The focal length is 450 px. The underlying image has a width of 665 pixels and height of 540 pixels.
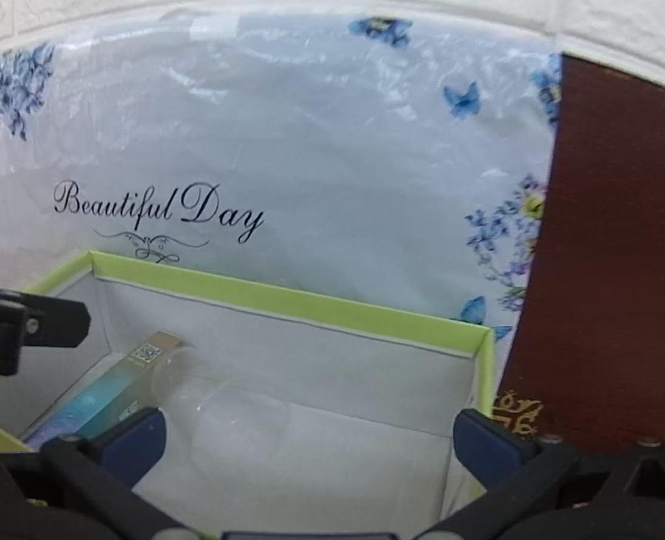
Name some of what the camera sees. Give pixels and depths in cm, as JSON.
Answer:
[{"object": "slim carton", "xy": [105, 394], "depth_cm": 23.6}, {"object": "green box", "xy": [281, 303], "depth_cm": 26.1}]

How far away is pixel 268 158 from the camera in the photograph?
0.243 metres

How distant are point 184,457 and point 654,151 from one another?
325mm

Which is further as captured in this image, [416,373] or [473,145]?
[416,373]

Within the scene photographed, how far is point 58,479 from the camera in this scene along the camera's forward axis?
67 millimetres

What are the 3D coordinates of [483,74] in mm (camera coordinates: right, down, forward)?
(76, -97, 201)

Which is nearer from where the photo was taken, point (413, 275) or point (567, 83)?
point (567, 83)

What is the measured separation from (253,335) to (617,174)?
0.763 feet

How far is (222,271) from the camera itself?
0.915 feet

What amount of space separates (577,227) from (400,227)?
9.8cm

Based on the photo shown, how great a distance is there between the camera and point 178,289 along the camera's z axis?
27.8cm

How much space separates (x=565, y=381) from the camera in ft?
0.828

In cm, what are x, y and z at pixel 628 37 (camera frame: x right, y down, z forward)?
(16.8, -13.3, 18.8)

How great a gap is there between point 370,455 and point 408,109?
0.653ft

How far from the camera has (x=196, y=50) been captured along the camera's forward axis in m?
0.227

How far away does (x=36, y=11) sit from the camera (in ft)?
0.840

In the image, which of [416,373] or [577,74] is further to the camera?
[416,373]

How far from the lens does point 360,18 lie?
20.8 cm
